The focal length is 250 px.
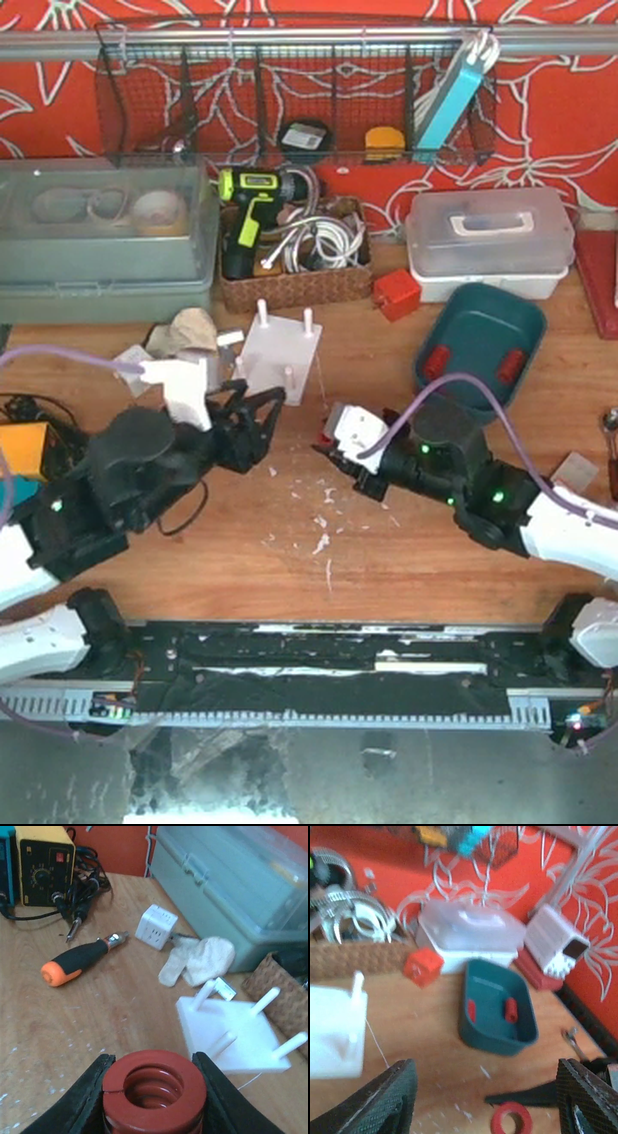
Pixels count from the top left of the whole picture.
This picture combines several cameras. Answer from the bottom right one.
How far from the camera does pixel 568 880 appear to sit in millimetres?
806

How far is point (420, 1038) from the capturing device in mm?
468

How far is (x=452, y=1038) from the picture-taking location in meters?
0.496

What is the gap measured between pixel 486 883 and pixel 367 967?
1.388ft

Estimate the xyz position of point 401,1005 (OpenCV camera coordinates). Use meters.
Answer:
(-0.123, 0.051, 0.510)

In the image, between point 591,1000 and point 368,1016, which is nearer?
point 368,1016

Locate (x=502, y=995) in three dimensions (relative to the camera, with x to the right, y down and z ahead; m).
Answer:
(0.102, 0.040, 0.661)

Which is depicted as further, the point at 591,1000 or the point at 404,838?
the point at 591,1000

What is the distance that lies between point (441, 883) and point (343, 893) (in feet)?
0.921

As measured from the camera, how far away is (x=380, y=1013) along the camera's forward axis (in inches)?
18.80

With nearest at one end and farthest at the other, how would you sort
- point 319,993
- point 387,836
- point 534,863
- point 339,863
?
point 319,993
point 339,863
point 387,836
point 534,863

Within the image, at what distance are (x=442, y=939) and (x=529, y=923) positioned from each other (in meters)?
0.406

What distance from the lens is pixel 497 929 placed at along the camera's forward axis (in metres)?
0.619

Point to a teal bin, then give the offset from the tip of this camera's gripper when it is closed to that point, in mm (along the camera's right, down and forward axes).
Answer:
[495, 1042], offset (51, 81, 369)

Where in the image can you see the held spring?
(511,1120)

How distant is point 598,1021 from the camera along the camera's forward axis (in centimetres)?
73.2

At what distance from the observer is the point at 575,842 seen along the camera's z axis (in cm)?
71.7

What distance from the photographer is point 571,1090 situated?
0.075 m

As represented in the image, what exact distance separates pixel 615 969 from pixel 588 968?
8.7 cm
